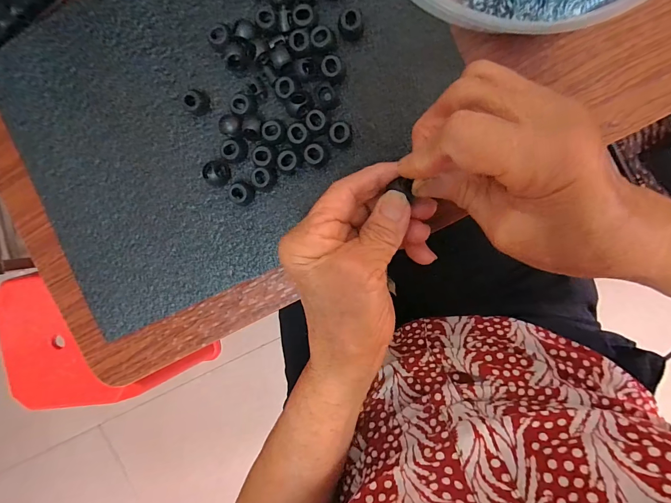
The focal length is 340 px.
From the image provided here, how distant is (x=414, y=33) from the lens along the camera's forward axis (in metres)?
0.23

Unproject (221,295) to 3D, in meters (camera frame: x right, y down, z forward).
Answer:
(-0.092, 0.036, 0.280)

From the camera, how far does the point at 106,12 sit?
266mm

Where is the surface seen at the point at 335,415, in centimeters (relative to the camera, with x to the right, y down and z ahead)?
(0.0, 10.1, 21.1)

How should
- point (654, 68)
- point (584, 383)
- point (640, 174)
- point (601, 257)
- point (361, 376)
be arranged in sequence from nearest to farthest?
1. point (601, 257)
2. point (361, 376)
3. point (654, 68)
4. point (584, 383)
5. point (640, 174)

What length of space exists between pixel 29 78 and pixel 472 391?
42.2 centimetres

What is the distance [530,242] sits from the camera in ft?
0.51

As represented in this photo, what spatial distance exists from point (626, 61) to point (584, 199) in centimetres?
17.2

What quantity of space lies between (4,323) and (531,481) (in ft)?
2.61

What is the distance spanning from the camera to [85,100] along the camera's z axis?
273 millimetres

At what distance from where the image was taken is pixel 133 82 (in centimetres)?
26.7

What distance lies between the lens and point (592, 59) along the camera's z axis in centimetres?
23.0

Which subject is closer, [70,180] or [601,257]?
[601,257]

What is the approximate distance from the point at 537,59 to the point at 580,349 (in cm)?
22.6

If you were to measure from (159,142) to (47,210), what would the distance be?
119 mm

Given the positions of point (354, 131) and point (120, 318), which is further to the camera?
point (120, 318)

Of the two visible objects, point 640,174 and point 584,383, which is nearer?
point 584,383

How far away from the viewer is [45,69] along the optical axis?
10.79 inches

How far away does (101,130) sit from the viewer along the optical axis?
27.1 cm

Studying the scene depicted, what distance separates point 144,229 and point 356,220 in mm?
175

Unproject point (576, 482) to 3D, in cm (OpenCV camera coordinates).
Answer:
(13.0, 12.5, 18.6)

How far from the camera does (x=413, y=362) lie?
0.921ft

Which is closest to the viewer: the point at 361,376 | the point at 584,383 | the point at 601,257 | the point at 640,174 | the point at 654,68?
the point at 601,257
